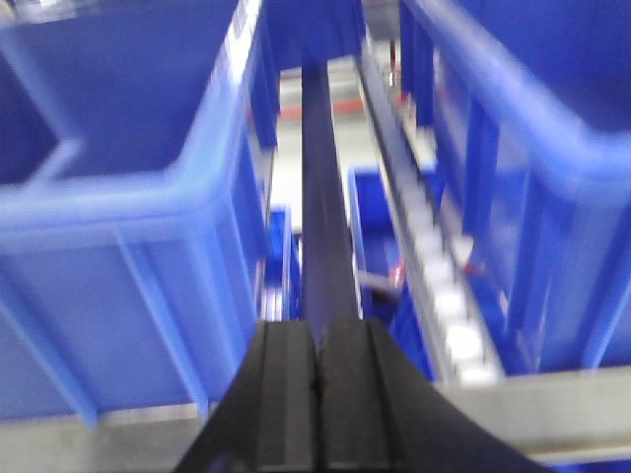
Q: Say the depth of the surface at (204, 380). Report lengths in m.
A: 0.298 m.
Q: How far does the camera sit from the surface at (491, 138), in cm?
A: 32.6 cm.
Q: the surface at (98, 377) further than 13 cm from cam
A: Yes.
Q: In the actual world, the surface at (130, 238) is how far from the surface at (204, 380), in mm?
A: 117 mm.
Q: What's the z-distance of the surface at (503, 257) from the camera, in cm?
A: 35.2 cm.
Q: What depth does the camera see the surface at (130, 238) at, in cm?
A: 22.3 cm.
